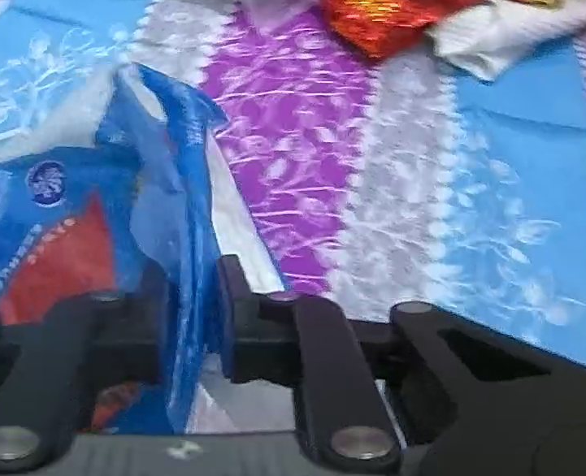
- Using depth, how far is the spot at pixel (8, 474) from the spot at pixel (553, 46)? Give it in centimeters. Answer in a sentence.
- The real-world distance between the spot at pixel (8, 474) and the spot at pixel (553, 46) is approximately 33.4 cm.
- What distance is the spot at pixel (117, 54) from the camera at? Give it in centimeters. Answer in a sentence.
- Along the camera's viewing axis, the spot at pixel (117, 54) is 27.5 cm out.
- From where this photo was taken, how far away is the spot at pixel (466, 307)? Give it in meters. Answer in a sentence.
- The camera sees the spot at pixel (466, 307) at a depth of 0.218 m.
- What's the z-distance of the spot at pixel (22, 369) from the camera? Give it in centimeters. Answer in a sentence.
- Along the camera's viewing axis, the spot at pixel (22, 369) is 7.1 cm out.
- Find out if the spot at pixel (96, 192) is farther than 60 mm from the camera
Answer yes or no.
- Yes.
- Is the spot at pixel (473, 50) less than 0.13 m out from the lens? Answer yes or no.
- No.
